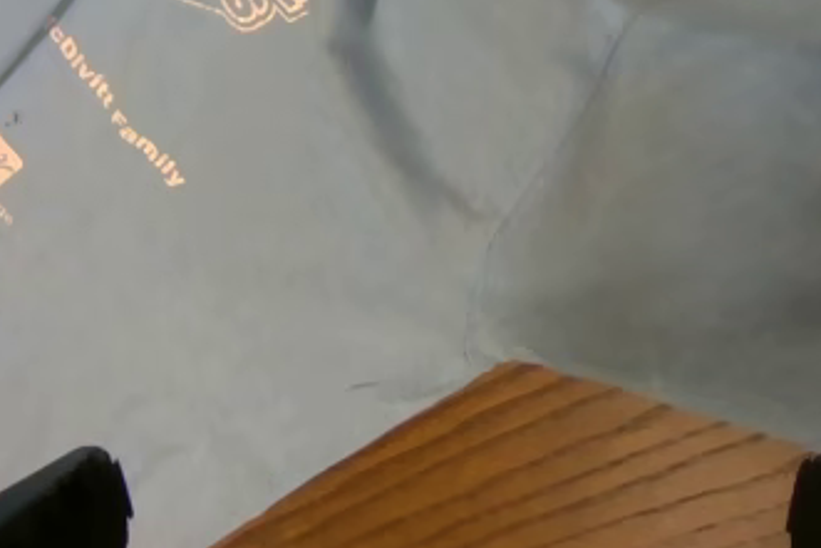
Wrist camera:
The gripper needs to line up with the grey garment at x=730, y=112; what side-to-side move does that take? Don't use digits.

right by seven centimetres

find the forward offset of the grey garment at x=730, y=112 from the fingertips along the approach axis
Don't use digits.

twelve centimetres

